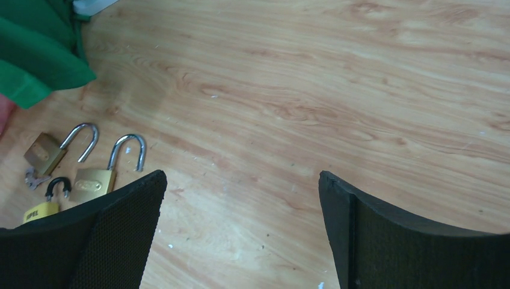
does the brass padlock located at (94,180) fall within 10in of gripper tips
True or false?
false

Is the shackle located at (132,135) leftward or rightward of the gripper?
left

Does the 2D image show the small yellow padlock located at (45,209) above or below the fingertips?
below

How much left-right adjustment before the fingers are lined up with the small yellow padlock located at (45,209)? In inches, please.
left: 11.8

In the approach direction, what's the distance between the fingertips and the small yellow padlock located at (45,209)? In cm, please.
8.7

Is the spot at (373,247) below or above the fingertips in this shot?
below

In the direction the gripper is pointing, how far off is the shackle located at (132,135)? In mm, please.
189

